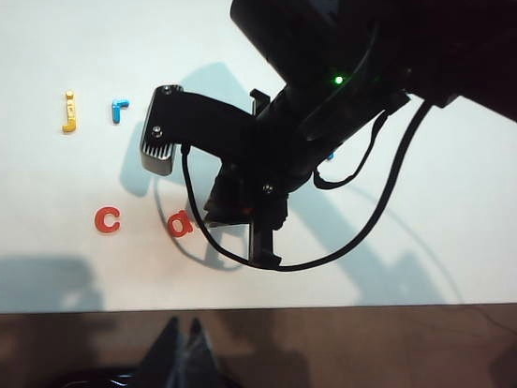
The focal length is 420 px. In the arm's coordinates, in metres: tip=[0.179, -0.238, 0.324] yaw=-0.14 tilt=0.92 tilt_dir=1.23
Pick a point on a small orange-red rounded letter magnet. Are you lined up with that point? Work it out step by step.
Small orange-red rounded letter magnet: at (184, 228)
Spot straight below the gripper: (107, 334)
Offset right in the picture ≈ 0.049 m
Offset up in the picture ≈ 0.097 m
Picture right, in the arm's axes = (cos(yaw), sin(yaw)) = (cos(-0.14), sin(-0.14)) = (0.990, -0.140)
Picture up, in the arm's axes = (-sin(yaw), cos(yaw)) = (0.140, 0.990)
Move = offset right · picture right + offset up · picture up = 0.049 · (0.990, -0.140) + 0.097 · (0.140, 0.990) = (0.062, 0.089) m
Goal = tip + move = (0.179, -0.238) + (0.062, 0.089) = (0.241, -0.149) m
Distance to move = √(0.062² + 0.089²) = 0.108 m
Lined up (within 0.02 m)? 0.108 ≥ 0.02, so no
